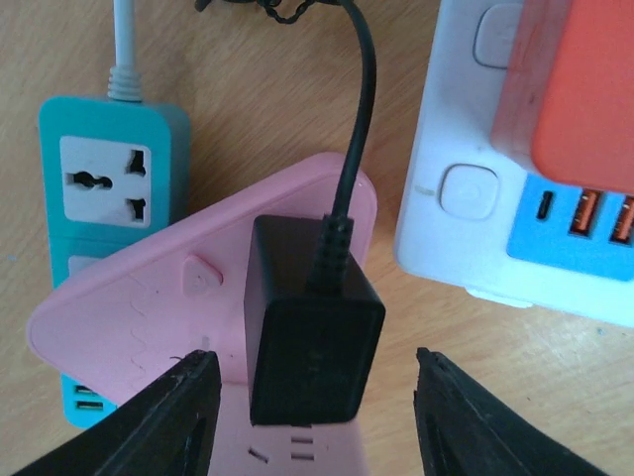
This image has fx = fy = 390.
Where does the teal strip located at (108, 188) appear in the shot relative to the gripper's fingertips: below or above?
above
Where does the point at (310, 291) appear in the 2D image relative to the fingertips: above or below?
above
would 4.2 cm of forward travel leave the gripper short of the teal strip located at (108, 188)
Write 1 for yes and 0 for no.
1
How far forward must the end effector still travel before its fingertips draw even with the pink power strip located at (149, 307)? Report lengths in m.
0.040 m
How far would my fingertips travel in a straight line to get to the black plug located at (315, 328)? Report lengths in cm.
2.1 cm
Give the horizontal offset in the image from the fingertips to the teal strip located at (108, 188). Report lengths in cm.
left by 8.4 cm
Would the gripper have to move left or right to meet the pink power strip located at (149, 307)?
left
